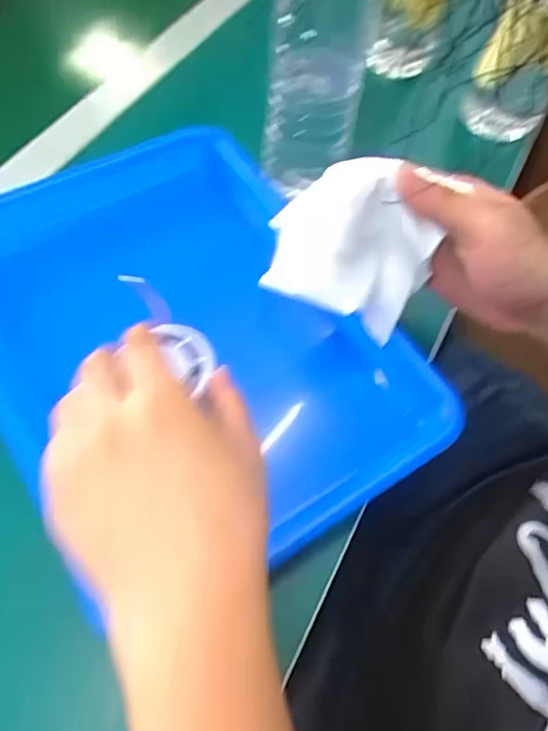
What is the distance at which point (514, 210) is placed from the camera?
311 mm

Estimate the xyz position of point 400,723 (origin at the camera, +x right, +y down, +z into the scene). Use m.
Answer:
(0.076, 0.214, 0.324)

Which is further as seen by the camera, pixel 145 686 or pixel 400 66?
pixel 400 66

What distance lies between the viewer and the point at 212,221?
49.8cm

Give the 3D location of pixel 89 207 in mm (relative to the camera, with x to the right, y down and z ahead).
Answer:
(-153, -131, 448)

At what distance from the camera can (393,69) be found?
1.701ft

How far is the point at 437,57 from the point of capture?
1.777 ft

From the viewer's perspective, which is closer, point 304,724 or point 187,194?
point 304,724

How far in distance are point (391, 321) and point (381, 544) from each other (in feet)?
0.584

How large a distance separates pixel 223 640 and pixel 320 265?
0.216 m

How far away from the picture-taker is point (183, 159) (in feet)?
1.463

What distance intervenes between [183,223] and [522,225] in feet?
0.979

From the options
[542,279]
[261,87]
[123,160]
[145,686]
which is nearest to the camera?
[145,686]

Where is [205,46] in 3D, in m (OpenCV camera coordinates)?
(-0.064, -0.299, 0.507)

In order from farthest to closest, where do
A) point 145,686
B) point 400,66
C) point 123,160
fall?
point 400,66
point 123,160
point 145,686

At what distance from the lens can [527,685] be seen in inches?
10.16

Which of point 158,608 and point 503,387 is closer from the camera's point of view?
point 158,608

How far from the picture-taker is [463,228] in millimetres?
310

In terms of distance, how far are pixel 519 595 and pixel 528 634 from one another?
0.021 m

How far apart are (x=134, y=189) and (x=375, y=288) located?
0.762ft

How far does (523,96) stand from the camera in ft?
1.563

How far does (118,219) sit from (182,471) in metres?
0.317

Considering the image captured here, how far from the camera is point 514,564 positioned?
0.316m
